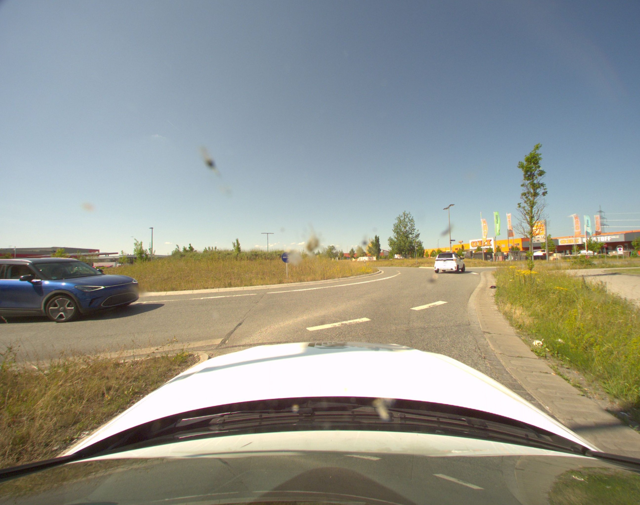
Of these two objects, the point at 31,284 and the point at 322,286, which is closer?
the point at 31,284

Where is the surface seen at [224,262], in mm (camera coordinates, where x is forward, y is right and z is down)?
(16150, -6741, 737)

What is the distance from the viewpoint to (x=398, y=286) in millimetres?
10098

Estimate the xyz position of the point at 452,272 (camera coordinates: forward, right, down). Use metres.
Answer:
(17.58, 9.44, 1.54)

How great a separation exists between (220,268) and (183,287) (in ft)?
13.1

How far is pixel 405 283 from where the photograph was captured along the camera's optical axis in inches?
451

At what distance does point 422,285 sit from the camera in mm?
10204

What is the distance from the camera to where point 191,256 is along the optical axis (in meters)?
18.3

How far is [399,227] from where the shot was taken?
171 ft

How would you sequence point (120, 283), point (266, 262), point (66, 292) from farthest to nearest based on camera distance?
point (266, 262)
point (120, 283)
point (66, 292)

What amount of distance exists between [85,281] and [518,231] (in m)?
17.2

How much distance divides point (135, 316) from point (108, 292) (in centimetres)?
133

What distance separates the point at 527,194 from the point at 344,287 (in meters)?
10.2

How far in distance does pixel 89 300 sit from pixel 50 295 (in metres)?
0.93

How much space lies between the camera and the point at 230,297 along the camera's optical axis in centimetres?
859

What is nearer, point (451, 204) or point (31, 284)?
point (31, 284)

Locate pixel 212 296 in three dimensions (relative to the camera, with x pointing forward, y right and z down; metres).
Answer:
(9.03, -4.21, 1.68)

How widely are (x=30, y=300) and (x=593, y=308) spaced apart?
43.2ft

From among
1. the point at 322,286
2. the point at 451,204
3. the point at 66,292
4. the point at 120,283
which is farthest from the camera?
the point at 451,204

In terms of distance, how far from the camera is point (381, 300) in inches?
287

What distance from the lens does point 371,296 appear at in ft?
26.8

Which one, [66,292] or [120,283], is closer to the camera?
[66,292]

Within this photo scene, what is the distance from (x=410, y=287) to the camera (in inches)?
387
